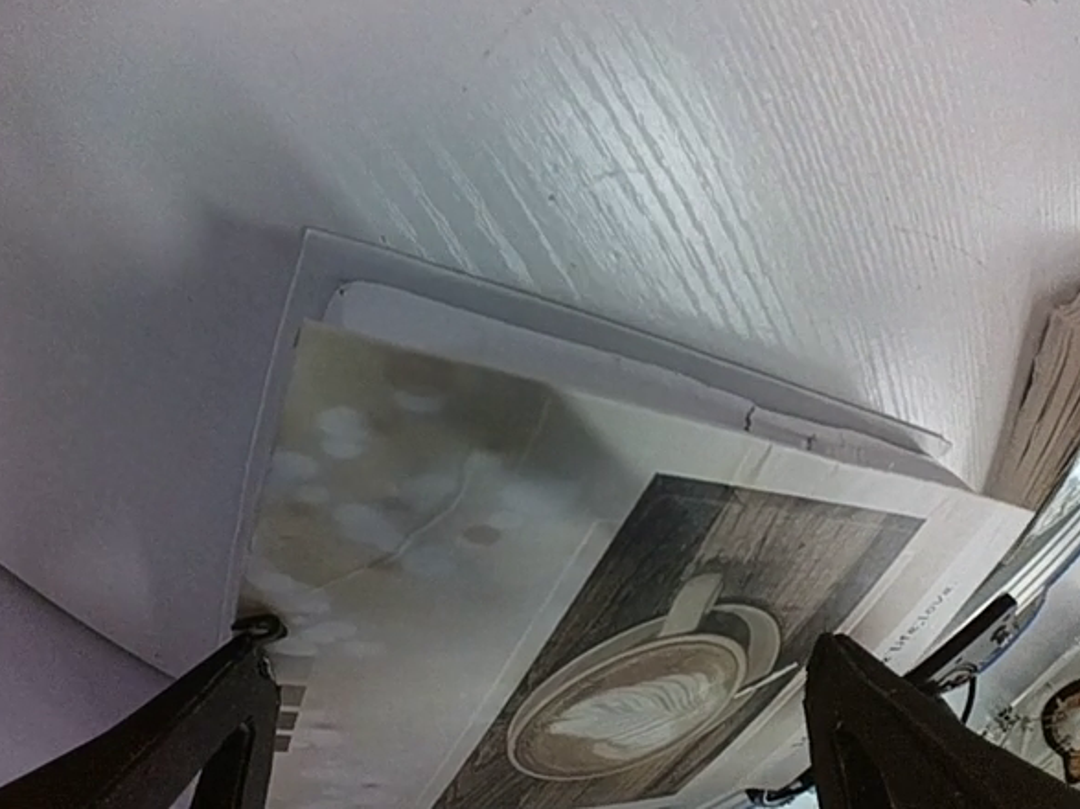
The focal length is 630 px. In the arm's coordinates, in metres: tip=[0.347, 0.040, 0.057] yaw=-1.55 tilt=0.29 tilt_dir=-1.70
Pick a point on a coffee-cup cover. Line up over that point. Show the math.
Coffee-cup cover: pixel (619, 627)
Where the gripper would land: (517, 601)
Error right in the image: about 0.021 m
Error up in the image: about -0.016 m
Image right, in the arm's axes = (cos(yaw), sin(yaw)) = (cos(-1.55), sin(-1.55)) = (0.021, -1.000)
Image up, in the arm's axes = (-sin(yaw), cos(yaw)) = (1.000, 0.021)
Move = error right * image right + error up * image up = 0.021 * (0.021, -1.000) + (-0.016) * (1.000, 0.021) = (-0.016, -0.021) m
New position = tip + move = (0.347, 0.040) + (-0.016, -0.021) = (0.331, 0.019) m
Distance to move = sqrt((-0.016)^2 + (-0.021)^2) = 0.026 m
Lined up before moving (within 0.02 m)? 0.026 >= 0.02, so no
